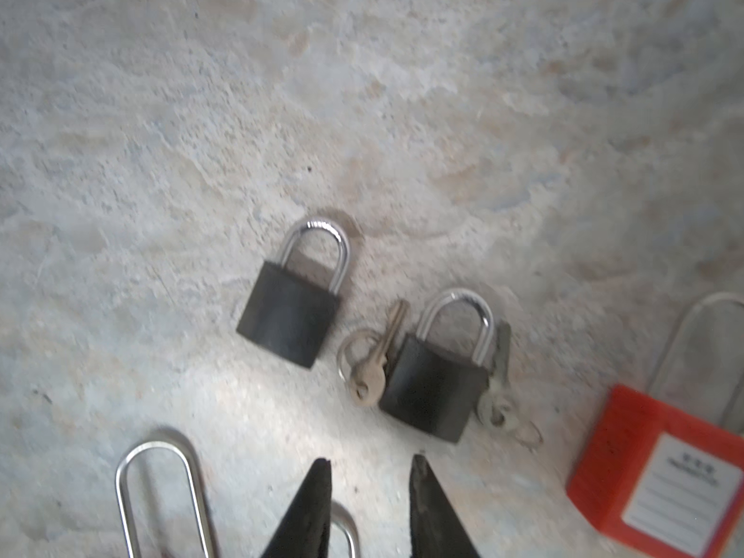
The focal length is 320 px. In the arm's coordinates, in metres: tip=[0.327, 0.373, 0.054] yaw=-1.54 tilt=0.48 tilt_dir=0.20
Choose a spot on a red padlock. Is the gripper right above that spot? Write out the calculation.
Red padlock: at (663, 476)
Where the gripper would land: (366, 427)
Error right in the image ≈ 0.097 m
Error up in the image ≈ -0.004 m
Image right, in the arm's axes = (cos(yaw), sin(yaw)) = (cos(-1.54), sin(-1.54)) = (0.031, -1.000)
Image up, in the arm's axes = (-sin(yaw), cos(yaw)) = (1.000, 0.031)
Move = error right * image right + error up * image up = 0.097 * (0.031, -1.000) + (-0.004) * (1.000, 0.031) = (-0.001, -0.097) m
Target = tip + move = (0.327, 0.373) + (-0.001, -0.097) = (0.326, 0.276) m
Distance to move = sqrt((-0.001)^2 + (-0.097)^2) = 0.097 m
Lined up (within 0.02 m)? 0.097 >= 0.02, so no
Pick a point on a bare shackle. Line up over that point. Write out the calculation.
Bare shackle: at (159, 492)
Where the gripper would land: (366, 427)
Error right in the image ≈ -0.089 m
Error up in the image ≈ -0.028 m
Image right, in the arm's axes = (cos(yaw), sin(yaw)) = (cos(-1.54), sin(-1.54)) = (0.031, -1.000)
Image up, in the arm's axes = (-sin(yaw), cos(yaw)) = (1.000, 0.031)
Move = error right * image right + error up * image up = -0.089 * (0.031, -1.000) + (-0.028) * (1.000, 0.031) = (-0.031, 0.088) m
Target = tip + move = (0.327, 0.373) + (-0.031, 0.088) = (0.296, 0.461) m
Distance to move = sqrt((-0.031)^2 + 0.088^2) = 0.093 m
Lined up before moving (within 0.02 m)? 0.093 >= 0.02, so no
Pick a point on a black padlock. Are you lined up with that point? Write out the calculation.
Black padlock: at (436, 382)
Where the gripper would land: (366, 427)
Error right in the image ≈ 0.026 m
Error up in the image ≈ 0.021 m
Image right, in the arm's axes = (cos(yaw), sin(yaw)) = (cos(-1.54), sin(-1.54)) = (0.031, -1.000)
Image up, in the arm's axes = (-sin(yaw), cos(yaw)) = (1.000, 0.031)
Move = error right * image right + error up * image up = 0.026 * (0.031, -1.000) + 0.021 * (1.000, 0.031) = (0.022, -0.025) m
Target = tip + move = (0.327, 0.373) + (0.022, -0.025) = (0.349, 0.348) m
Distance to move = sqrt(0.022^2 + (-0.025)^2) = 0.033 m
Lined up (within 0.02 m)? 0.033 >= 0.02, so no
